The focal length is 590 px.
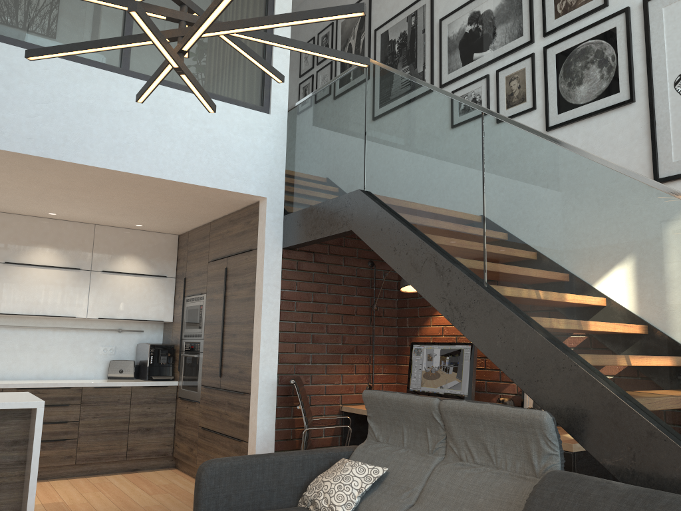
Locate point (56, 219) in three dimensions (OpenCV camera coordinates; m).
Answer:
(-2.77, -0.35, 5.76)

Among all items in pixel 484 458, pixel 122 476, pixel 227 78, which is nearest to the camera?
pixel 484 458

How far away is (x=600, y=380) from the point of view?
2.40m

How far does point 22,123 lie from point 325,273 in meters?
2.47

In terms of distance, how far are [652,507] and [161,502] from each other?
3780mm

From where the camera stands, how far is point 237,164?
182 inches

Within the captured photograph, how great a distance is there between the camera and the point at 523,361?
2701mm

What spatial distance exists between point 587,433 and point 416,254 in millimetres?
1354

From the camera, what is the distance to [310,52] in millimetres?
1863

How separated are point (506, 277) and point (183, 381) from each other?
453 cm

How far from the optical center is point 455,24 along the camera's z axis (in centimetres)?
509

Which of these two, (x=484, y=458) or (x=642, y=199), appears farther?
(x=484, y=458)

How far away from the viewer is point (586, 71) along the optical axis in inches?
156

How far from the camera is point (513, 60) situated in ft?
14.8

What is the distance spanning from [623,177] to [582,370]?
0.82 m

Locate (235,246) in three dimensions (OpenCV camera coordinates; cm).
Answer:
(-91, -8, 514)

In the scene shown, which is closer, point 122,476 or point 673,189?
point 673,189

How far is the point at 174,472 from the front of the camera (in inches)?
223

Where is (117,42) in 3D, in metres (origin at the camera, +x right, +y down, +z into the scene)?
(-0.66, -0.63, 1.74)

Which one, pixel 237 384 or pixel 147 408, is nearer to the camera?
pixel 237 384

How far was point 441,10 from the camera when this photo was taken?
529 cm

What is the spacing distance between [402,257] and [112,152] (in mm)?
2163

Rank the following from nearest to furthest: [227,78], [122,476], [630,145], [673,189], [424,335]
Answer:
1. [673,189]
2. [630,145]
3. [227,78]
4. [424,335]
5. [122,476]
